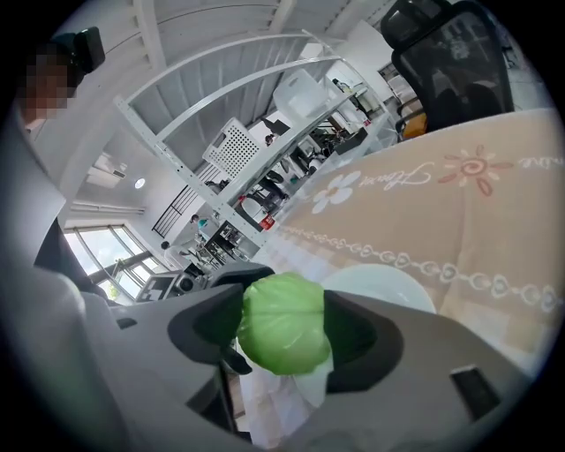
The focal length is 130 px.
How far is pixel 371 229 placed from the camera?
180mm

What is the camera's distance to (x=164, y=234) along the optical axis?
4588 mm

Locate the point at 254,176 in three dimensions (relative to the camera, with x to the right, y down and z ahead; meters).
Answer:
(-0.134, -0.222, 0.591)

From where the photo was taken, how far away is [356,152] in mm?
817

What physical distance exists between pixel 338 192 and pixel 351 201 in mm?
83

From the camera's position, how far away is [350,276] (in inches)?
5.77

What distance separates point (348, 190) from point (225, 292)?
33.7cm

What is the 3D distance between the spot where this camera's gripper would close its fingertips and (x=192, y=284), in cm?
13.6

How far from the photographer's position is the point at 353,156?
785mm

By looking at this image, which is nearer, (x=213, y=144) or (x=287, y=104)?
(x=213, y=144)

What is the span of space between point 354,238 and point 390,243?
6.0cm

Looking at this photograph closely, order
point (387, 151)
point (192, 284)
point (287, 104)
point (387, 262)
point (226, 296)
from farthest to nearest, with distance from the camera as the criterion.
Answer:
point (287, 104), point (387, 151), point (192, 284), point (387, 262), point (226, 296)

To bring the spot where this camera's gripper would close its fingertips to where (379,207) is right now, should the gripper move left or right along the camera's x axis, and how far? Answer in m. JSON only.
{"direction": "right", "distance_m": 0.168}

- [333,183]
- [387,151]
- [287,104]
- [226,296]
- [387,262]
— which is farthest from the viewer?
[287,104]

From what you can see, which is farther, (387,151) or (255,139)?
(255,139)

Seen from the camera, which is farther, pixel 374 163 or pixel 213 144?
pixel 213 144

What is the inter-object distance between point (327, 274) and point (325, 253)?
1.77 inches

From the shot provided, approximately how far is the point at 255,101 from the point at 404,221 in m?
1.204

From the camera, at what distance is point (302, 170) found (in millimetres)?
3685

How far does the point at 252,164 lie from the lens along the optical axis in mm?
551

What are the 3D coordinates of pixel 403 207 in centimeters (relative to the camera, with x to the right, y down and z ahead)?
(17.3, -2.3, 15.3)

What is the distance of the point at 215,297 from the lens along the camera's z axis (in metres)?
0.061

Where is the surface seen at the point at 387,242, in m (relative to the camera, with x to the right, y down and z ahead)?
(0.134, 0.024, 0.145)

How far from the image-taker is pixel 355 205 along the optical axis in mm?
251

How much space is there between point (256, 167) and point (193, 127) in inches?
17.68

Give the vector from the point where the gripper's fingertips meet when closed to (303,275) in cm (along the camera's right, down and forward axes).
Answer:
(4.2, 4.0, 12.2)

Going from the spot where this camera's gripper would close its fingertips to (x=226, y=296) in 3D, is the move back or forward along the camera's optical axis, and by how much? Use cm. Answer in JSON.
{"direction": "back", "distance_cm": 4.0}
